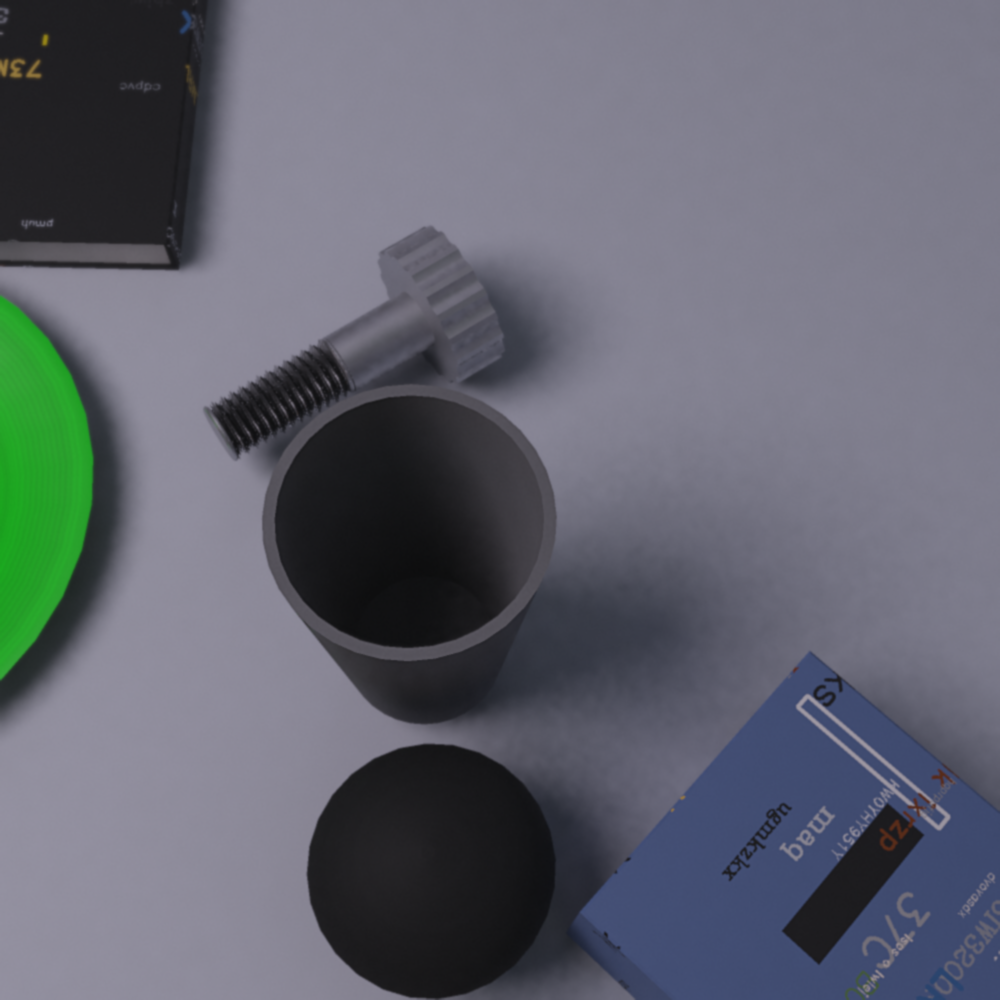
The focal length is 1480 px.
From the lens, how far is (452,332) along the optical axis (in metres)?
0.448

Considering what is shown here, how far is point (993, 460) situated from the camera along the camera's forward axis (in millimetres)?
479

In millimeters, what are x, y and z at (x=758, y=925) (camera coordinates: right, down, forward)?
(64, 105, 365)

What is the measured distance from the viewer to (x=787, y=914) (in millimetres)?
366

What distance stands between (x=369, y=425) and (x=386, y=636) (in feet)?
0.336

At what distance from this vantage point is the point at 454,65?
0.531 m

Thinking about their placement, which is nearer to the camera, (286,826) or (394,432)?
(394,432)

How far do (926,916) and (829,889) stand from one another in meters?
0.025

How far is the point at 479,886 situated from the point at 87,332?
0.775 ft

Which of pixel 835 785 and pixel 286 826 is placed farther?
pixel 286 826

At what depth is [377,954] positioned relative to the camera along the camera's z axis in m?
0.370

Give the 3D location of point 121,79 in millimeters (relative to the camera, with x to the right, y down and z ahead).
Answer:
(-130, -144, 506)

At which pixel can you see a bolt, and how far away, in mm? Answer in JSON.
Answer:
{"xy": [374, 343], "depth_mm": 454}

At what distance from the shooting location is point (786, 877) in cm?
36.9

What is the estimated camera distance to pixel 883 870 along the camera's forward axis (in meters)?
0.370

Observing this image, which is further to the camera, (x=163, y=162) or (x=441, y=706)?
(x=163, y=162)

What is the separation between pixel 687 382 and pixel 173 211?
179mm

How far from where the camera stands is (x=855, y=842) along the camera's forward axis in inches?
14.67
